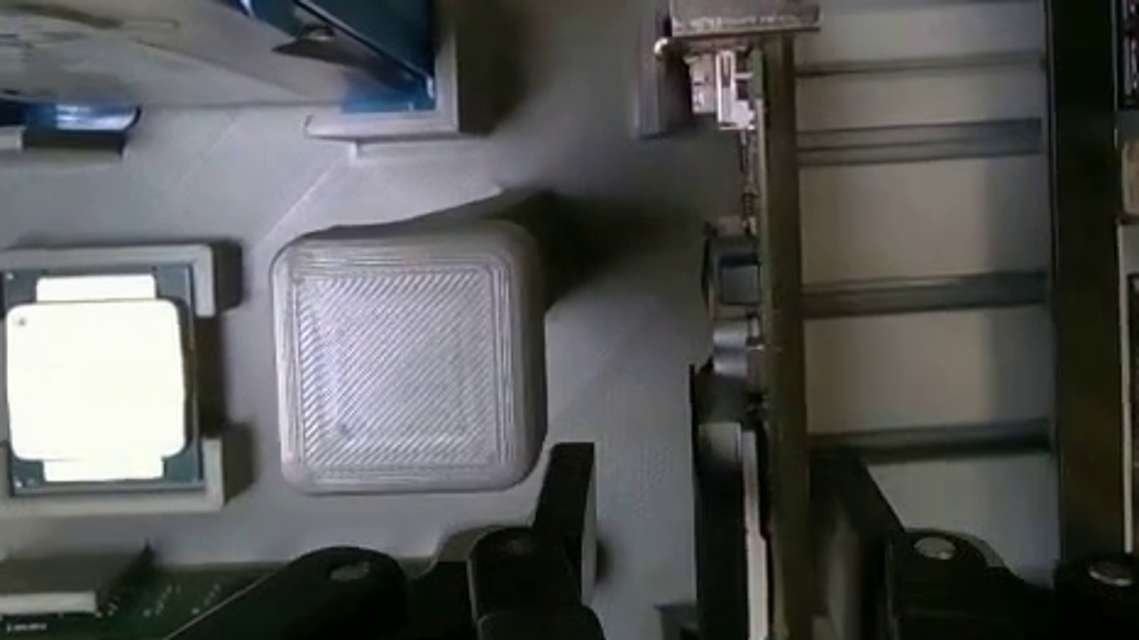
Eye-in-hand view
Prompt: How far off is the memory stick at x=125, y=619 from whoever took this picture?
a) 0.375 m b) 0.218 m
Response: b

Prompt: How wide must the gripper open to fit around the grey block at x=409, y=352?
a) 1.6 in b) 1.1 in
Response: b

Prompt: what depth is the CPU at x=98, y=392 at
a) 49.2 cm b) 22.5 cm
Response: b

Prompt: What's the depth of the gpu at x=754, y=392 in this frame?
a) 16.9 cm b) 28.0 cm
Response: a

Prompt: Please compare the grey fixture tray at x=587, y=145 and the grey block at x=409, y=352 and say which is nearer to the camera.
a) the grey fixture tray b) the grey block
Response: b

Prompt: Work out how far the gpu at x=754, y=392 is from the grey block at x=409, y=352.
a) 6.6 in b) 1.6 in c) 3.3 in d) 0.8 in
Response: c

